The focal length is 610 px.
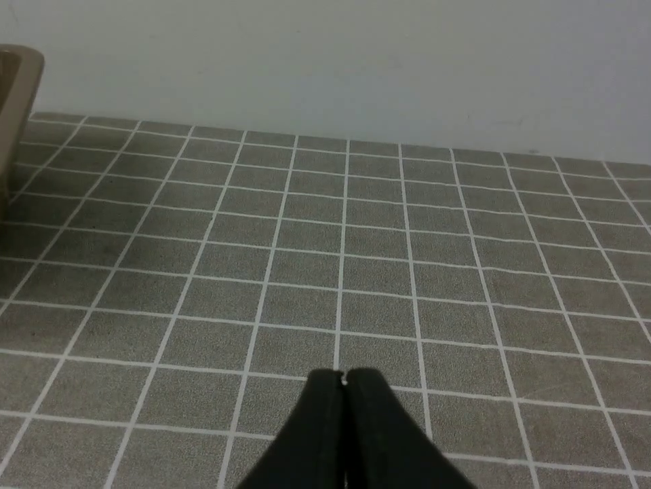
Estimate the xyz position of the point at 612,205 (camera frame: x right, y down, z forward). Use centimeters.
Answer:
(24.2, -3.3, 52.3)

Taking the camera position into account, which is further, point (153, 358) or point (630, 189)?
point (630, 189)

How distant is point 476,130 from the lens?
0.584 meters

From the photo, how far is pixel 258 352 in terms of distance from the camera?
346mm

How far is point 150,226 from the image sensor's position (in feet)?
1.451

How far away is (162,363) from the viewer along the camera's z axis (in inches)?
13.12

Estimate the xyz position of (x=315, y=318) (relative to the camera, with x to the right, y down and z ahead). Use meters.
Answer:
(-0.006, 0.045, 0.373)

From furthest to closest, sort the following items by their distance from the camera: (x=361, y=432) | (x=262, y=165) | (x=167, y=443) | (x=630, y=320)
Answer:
(x=262, y=165), (x=630, y=320), (x=167, y=443), (x=361, y=432)

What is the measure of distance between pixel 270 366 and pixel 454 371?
103 millimetres

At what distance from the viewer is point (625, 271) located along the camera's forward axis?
0.442 metres

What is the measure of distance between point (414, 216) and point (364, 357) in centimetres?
16.5

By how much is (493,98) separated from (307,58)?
173 millimetres

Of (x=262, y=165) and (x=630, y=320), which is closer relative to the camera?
(x=630, y=320)

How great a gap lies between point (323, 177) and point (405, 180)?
0.071 m

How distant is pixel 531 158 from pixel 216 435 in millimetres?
419

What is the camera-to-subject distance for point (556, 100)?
565 mm

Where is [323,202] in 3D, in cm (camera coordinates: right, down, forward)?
(-0.2, -3.4, 48.9)

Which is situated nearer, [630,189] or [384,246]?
[384,246]

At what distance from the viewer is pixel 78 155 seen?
0.522 metres

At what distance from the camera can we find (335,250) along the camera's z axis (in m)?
0.435

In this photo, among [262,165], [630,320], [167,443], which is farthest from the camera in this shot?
[262,165]

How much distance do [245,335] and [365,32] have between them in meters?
0.303

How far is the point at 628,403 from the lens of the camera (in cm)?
33.5
